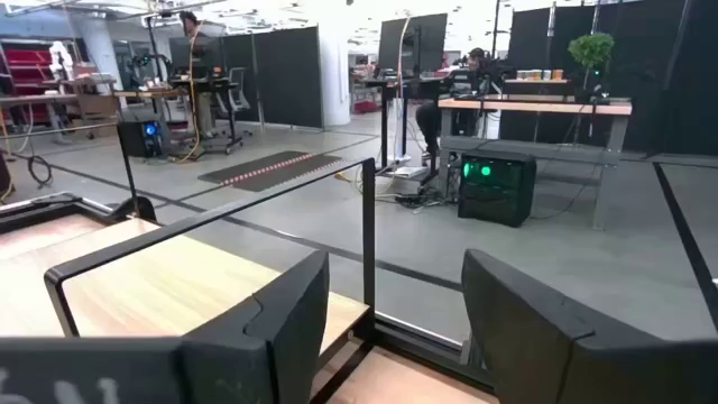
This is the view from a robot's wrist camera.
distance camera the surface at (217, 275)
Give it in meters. 0.36 metres
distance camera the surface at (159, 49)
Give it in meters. 4.35 metres
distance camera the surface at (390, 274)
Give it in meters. 1.95 metres
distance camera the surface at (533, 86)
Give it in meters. 2.03 metres
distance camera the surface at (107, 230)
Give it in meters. 0.47 metres
